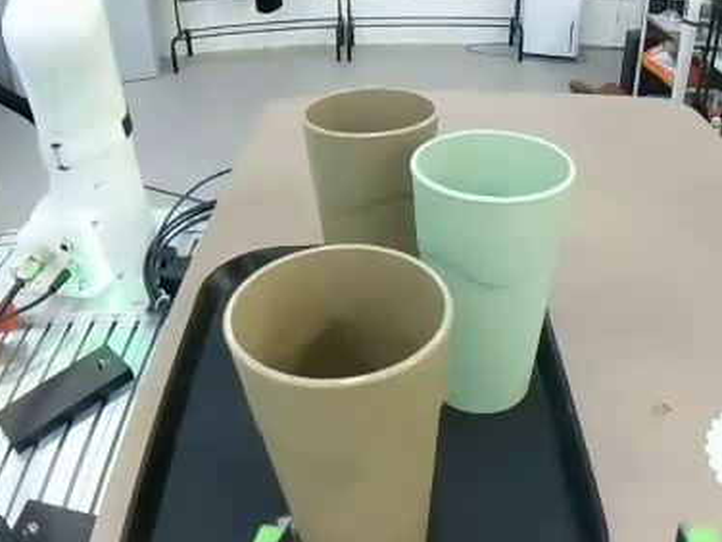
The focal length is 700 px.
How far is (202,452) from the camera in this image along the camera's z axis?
0.41 m

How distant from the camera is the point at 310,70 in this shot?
12.649 ft

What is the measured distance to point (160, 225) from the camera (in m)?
0.85

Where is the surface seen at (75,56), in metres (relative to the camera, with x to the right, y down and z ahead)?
(-0.290, -0.219, 0.634)

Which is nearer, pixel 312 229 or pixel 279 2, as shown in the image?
pixel 312 229

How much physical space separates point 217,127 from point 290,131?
8.289 feet

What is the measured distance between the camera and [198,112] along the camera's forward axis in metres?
3.43

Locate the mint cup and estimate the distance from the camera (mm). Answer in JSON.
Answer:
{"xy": [492, 266], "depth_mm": 348}

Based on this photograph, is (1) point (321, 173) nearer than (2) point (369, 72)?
Yes

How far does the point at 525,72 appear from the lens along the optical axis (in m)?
3.73

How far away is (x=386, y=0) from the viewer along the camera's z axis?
404.4cm

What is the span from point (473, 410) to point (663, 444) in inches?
4.90

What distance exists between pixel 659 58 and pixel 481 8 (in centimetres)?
138.8

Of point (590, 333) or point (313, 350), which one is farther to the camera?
point (590, 333)

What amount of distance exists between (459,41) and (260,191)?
3.77 metres

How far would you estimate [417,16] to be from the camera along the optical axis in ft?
13.40

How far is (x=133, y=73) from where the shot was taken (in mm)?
3950

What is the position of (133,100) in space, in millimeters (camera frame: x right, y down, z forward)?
(-1305, -979, 3710)
